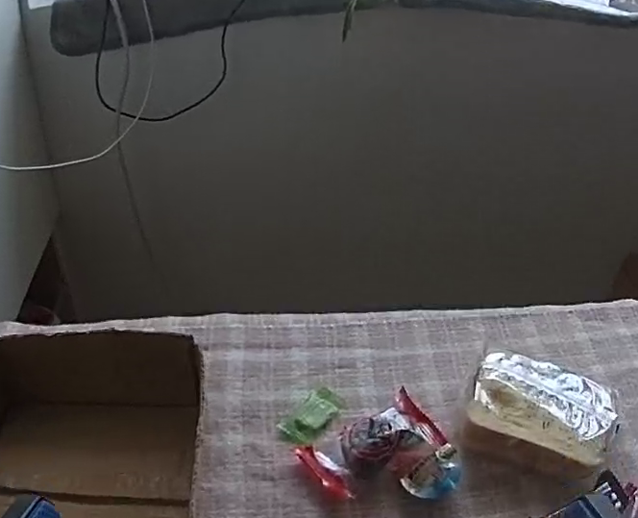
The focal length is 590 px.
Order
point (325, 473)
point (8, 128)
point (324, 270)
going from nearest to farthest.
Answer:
point (325, 473), point (8, 128), point (324, 270)

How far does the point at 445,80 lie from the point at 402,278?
33.4 cm

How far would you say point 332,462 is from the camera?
37.0 centimetres

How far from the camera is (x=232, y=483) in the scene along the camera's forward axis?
0.358 m

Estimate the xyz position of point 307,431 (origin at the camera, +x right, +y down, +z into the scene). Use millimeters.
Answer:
(-7, 117, 389)

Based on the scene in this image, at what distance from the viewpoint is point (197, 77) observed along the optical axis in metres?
0.732

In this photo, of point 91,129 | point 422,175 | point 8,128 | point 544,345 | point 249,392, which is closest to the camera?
point 249,392

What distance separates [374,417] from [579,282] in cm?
77.9

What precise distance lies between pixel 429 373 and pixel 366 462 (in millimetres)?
114

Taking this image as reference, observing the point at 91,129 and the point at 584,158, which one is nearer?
the point at 91,129

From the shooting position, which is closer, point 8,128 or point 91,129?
point 8,128

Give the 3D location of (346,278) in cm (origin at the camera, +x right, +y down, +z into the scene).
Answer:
(4.3, 3.0, 93.9)

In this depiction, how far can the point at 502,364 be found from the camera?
15.38 inches

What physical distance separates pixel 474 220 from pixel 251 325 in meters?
0.531

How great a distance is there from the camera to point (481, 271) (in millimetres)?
962

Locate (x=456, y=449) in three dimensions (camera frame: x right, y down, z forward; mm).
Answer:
(96, 129, 384)

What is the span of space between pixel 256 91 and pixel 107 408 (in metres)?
0.488

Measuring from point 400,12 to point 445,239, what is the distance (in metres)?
0.367

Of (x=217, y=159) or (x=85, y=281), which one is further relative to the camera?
(x=85, y=281)

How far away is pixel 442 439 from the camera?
0.353m

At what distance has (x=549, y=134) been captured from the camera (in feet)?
2.703

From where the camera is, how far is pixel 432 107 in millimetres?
785

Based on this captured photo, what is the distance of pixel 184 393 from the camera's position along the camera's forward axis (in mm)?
394
